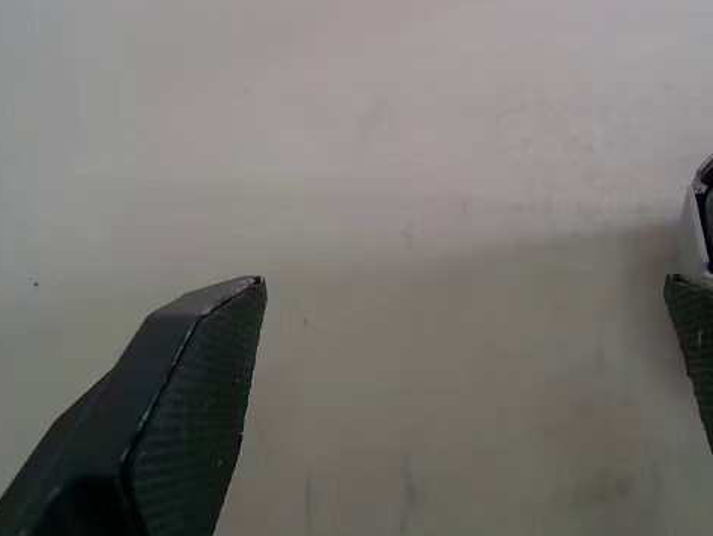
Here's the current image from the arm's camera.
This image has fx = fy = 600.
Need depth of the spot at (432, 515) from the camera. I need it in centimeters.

12.3 cm

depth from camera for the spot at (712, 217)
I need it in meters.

0.138 m

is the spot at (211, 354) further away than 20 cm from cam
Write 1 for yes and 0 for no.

0

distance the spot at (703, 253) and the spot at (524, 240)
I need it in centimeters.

5.5 cm

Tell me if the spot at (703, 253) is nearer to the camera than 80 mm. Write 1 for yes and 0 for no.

0

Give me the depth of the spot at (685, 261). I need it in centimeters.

14.6 cm

